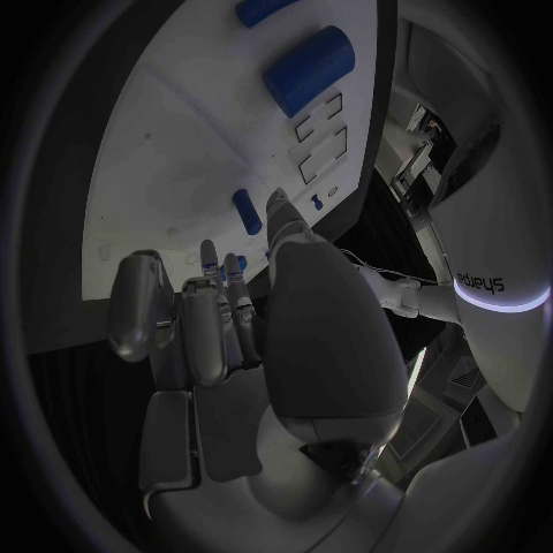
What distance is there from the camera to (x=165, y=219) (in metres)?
0.114

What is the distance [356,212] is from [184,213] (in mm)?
566

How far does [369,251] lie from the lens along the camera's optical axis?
45.89 inches

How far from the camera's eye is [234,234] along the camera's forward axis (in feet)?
0.683

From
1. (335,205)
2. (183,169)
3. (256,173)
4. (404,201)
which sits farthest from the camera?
(404,201)

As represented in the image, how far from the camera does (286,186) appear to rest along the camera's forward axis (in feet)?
0.639

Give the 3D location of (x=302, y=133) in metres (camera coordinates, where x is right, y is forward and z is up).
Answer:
(0.028, 0.123, 0.109)

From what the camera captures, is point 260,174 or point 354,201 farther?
point 354,201

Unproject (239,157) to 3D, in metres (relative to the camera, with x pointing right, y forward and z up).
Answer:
(-0.028, 0.114, 0.079)

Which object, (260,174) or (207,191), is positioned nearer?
(207,191)

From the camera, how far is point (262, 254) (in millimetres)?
331

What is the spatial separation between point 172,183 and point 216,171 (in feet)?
0.118

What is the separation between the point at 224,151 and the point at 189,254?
11.7 cm

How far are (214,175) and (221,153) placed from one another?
17mm

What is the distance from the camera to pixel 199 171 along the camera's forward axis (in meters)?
0.102

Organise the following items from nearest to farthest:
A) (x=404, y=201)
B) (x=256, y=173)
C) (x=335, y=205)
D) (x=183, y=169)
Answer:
(x=183, y=169) → (x=256, y=173) → (x=335, y=205) → (x=404, y=201)

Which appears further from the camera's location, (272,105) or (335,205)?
(335,205)

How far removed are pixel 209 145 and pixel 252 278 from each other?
0.349m

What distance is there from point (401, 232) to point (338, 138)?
135.6cm

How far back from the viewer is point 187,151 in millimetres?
84

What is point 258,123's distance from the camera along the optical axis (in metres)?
0.107

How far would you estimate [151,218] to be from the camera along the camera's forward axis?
102 mm

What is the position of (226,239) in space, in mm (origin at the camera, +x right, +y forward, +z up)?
(-63, 204, 40)
